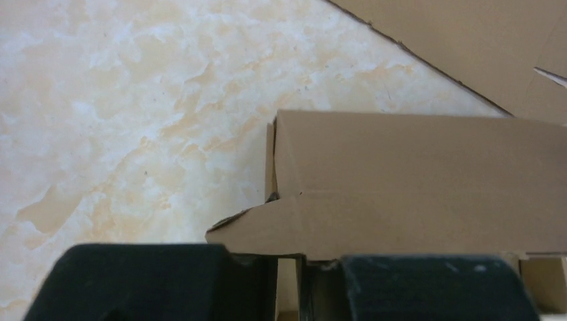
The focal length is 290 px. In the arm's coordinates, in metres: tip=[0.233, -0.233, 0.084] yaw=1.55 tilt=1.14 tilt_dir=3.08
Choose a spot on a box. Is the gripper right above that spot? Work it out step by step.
Box: pixel (493, 41)
Going straight down, the gripper lands at: (279, 211)
Error right in the image ≈ 0.199 m
Error up in the image ≈ 0.160 m
Image right, in the arm's axes = (cos(yaw), sin(yaw)) = (cos(1.55), sin(1.55)) = (0.021, 1.000)
Image up, in the arm's axes = (-sin(yaw), cos(yaw)) = (-1.000, 0.021)
Move = error right * image right + error up * image up = 0.199 * (0.021, 1.000) + 0.160 * (-1.000, 0.021) = (-0.156, 0.202) m
Goal = tip + move = (0.233, -0.233) + (-0.156, 0.202) = (0.077, -0.031) m
Length of the move = sqrt((-0.156)^2 + 0.202^2) = 0.255 m
Lined up (within 0.02 m)? 0.255 >= 0.02, so no
